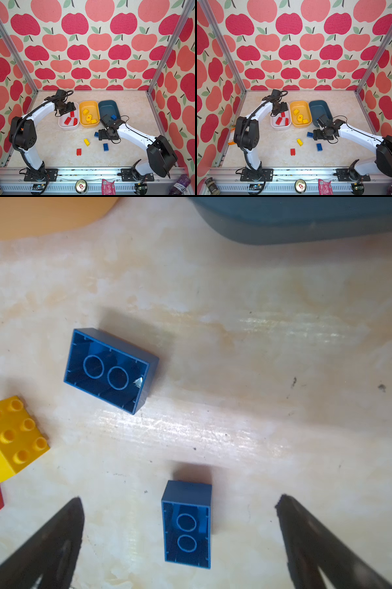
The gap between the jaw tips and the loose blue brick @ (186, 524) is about 6.4 cm.
